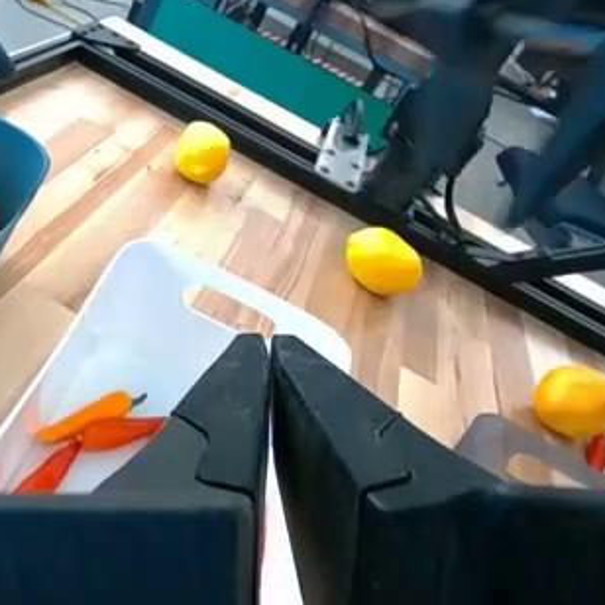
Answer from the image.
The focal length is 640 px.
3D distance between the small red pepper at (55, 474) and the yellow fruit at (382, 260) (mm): 345
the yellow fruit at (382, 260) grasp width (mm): 70
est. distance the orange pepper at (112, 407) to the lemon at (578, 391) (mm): 382
